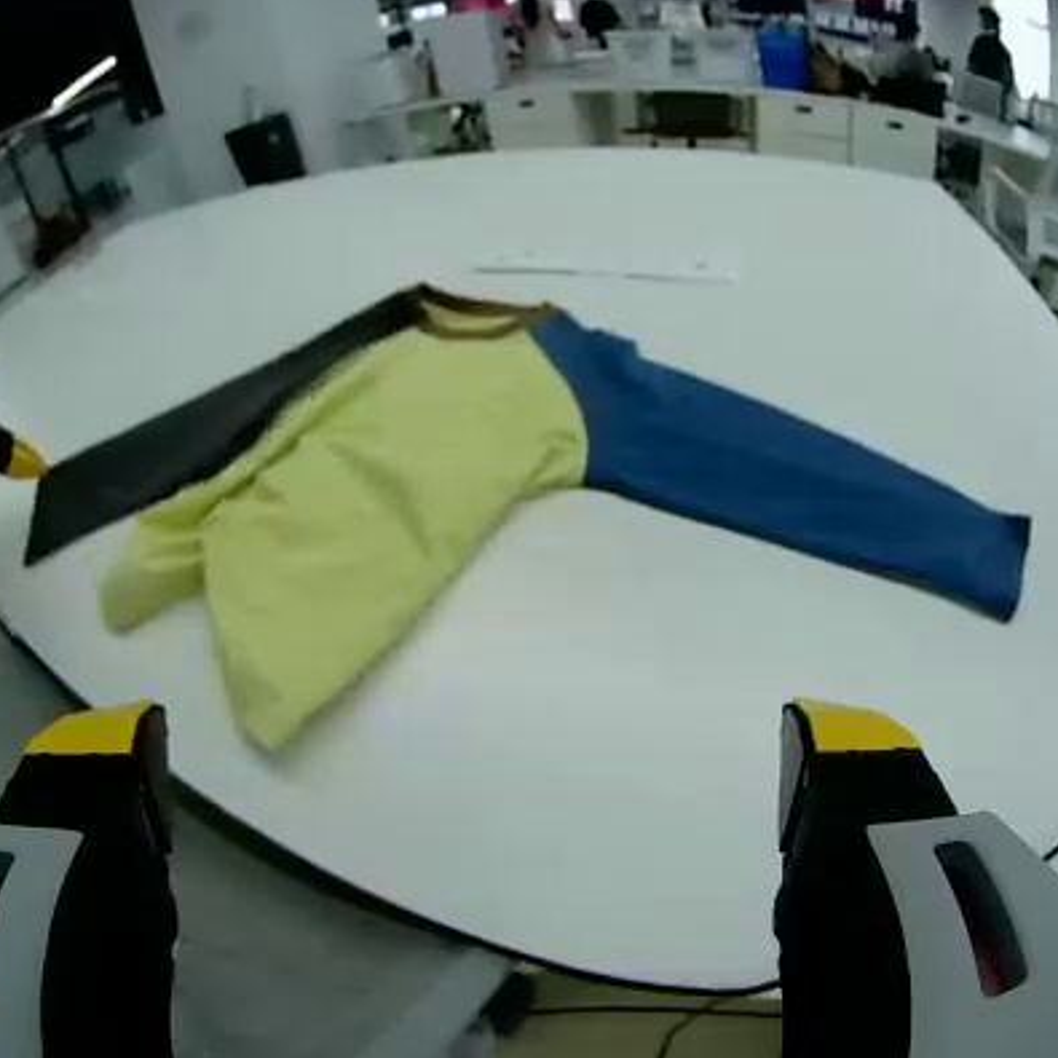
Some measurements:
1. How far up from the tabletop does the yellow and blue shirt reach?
1 in.
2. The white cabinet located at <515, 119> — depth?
84 in.
